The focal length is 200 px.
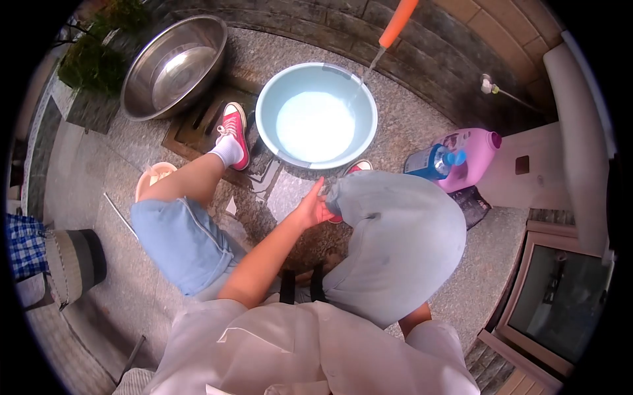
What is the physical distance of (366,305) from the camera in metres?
0.28

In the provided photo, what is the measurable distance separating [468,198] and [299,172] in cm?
65.8

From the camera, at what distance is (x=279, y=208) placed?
27.41 inches

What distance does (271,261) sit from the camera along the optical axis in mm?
357

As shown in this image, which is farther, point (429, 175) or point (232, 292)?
point (429, 175)

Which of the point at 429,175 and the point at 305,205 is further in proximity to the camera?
the point at 429,175

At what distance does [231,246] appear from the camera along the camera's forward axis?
41.4 centimetres

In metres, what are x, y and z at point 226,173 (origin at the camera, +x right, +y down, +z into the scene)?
(-0.318, -0.111, 0.686)

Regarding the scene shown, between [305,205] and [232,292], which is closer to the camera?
[232,292]

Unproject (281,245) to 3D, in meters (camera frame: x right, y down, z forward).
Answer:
(-0.063, 0.082, 0.389)

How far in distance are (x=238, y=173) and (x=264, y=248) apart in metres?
0.42

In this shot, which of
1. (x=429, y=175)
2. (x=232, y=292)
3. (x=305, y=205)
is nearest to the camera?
(x=232, y=292)

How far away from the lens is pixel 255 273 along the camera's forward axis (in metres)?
0.33

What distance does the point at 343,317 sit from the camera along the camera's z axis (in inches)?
10.75

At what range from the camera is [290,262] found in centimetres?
71.5

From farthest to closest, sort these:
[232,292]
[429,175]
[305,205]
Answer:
1. [429,175]
2. [305,205]
3. [232,292]

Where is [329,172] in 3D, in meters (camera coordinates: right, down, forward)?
(0.056, -0.109, 0.706)

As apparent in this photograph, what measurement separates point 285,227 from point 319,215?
121 millimetres

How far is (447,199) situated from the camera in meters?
0.23

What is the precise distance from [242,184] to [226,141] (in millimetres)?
171

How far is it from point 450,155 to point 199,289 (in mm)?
696

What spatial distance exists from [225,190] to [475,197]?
0.95 m

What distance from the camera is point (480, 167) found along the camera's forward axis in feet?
1.53
